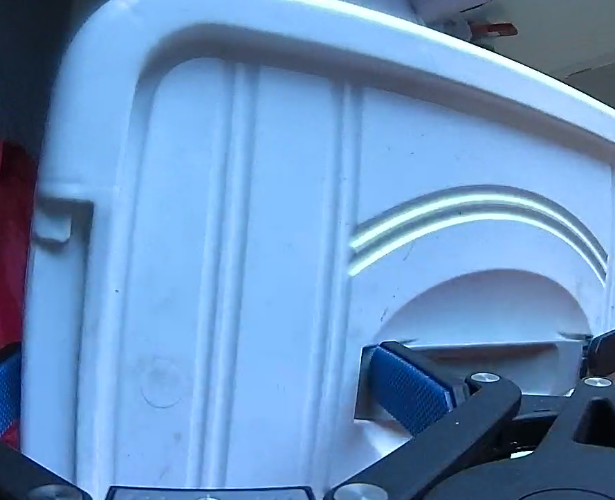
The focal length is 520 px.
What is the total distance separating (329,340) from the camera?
0.134 metres

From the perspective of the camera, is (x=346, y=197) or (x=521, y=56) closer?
(x=346, y=197)

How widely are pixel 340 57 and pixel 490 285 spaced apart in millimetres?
86

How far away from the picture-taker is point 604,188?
188 mm

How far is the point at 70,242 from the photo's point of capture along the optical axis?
0.359 feet

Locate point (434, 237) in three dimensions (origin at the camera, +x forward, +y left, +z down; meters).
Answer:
(0.152, -0.038, -0.003)

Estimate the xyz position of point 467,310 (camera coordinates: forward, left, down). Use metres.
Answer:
(0.159, -0.051, 0.019)

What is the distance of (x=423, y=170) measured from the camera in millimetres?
149

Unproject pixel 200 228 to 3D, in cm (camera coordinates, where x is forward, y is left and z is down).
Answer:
(12.3, 2.6, -0.5)

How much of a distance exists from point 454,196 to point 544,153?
0.047 metres

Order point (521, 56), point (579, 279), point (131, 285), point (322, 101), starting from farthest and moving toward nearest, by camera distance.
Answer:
point (521, 56) → point (579, 279) → point (322, 101) → point (131, 285)

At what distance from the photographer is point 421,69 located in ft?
0.460

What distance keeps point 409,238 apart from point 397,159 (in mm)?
23

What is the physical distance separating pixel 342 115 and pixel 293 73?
1.8 centimetres

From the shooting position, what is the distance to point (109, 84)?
11.0 centimetres

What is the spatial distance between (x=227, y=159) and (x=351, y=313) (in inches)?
2.03

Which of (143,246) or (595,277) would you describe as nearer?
(143,246)

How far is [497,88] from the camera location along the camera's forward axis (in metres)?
0.151

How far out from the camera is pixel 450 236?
0.505ft

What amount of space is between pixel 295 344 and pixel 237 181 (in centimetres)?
4.3

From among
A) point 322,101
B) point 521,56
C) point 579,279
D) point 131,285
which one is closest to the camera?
point 131,285

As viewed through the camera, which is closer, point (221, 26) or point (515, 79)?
point (221, 26)

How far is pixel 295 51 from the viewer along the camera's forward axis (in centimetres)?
12.9
